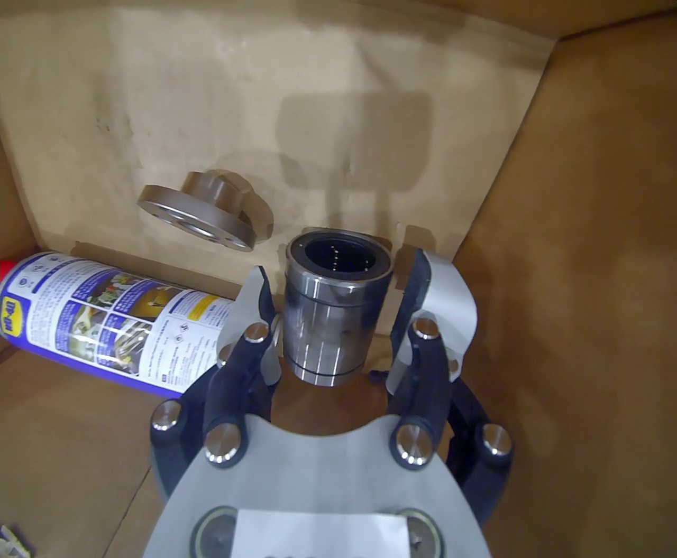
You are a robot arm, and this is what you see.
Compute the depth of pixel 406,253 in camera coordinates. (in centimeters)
14.5 centimeters
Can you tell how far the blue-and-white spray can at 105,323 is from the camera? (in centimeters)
12.5 centimeters
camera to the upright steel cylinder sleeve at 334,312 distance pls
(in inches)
4.2 inches
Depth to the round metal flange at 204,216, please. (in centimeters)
10.8 centimeters
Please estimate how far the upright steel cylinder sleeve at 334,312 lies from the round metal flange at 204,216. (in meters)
0.069 meters
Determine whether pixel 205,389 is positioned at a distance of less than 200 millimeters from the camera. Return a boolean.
True
